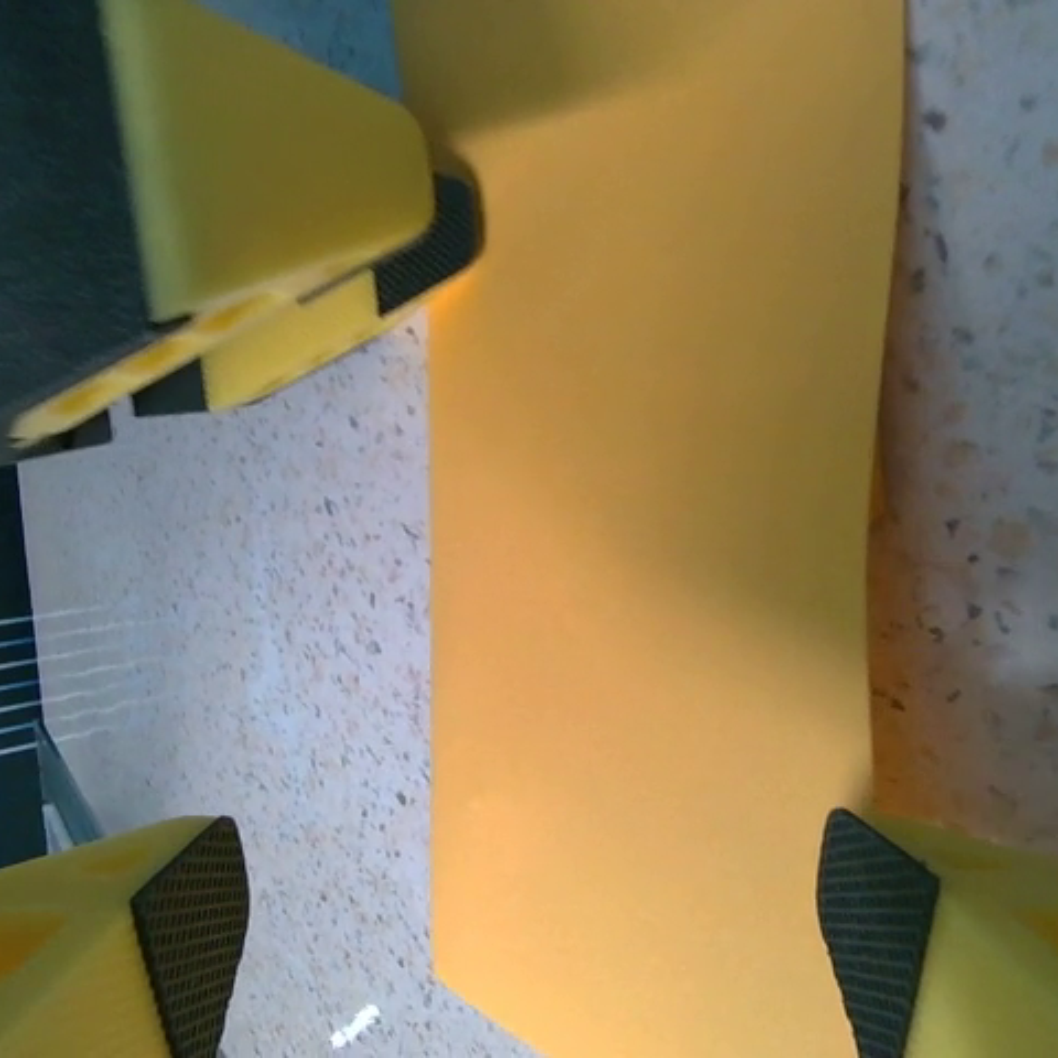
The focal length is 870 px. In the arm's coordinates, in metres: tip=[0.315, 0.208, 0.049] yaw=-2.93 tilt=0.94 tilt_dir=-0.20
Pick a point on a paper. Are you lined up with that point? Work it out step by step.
Paper: at (662, 552)
Where the gripper would land if lowered straight down: (771, 761)
Offset right in the picture ~ -0.020 m
Offset up in the picture ~ 0.027 m
Picture right, in the arm's axes = (cos(yaw), sin(yaw)) = (cos(-2.93), sin(-2.93)) = (-0.978, -0.210)
Picture up, in the arm's axes = (-sin(yaw), cos(yaw)) = (0.210, -0.978)
Move = offset right * picture right + offset up * picture up = -0.020 * (-0.978, -0.210) + 0.027 * (0.210, -0.978) = (0.025, -0.022) m
New position = tip + move = (0.315, 0.208) + (0.025, -0.022) = (0.340, 0.186) m
Distance to move = sqrt(0.025**2 + (-0.022)**2) = 0.033 m
Lined up (within 0.02 m)? 0.033 >= 0.02, so no
